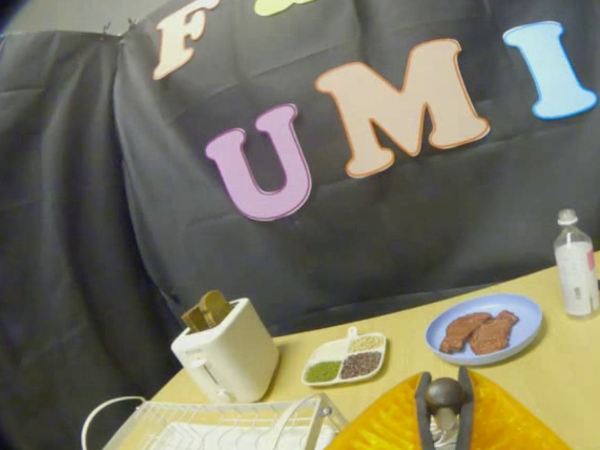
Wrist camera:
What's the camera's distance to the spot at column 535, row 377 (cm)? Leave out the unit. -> 33.9
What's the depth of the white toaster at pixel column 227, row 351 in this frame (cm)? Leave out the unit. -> 58.2
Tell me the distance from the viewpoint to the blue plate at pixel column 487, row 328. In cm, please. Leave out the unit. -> 48.5
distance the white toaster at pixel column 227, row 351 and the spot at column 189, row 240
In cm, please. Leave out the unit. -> 57.2
